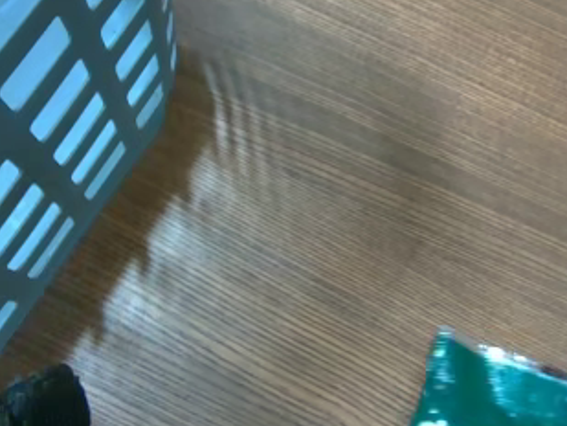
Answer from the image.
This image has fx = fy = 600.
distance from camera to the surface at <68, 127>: 21 centimeters
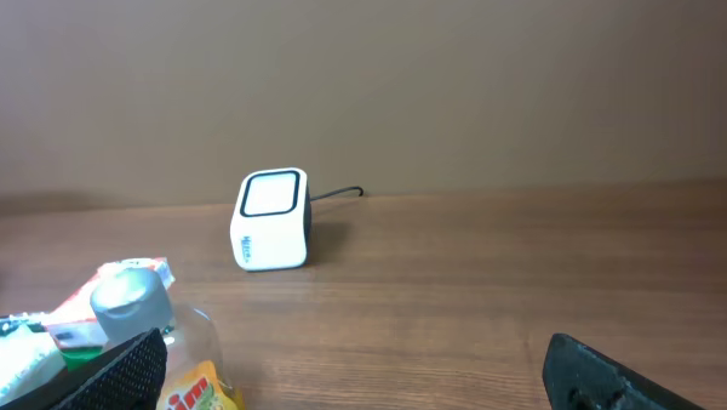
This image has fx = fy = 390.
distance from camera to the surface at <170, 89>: 61 centimeters
